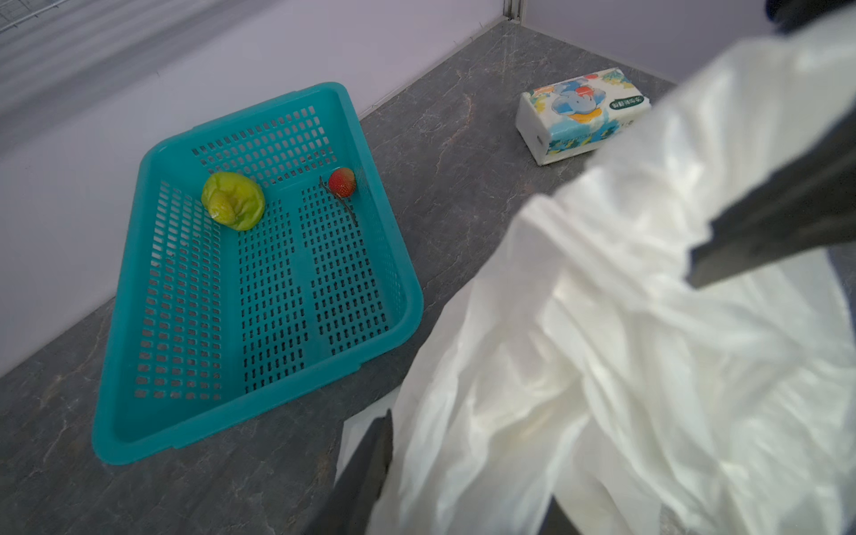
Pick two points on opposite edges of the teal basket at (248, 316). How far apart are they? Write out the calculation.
Physical size ≈ 26.4 cm
Opposite edges: (113, 315), (391, 211)
Apparent size = √((391 - 113)² + (315 - 211)²) = 297 px
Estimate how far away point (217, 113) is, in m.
0.409
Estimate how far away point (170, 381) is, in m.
0.278
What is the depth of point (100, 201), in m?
0.374
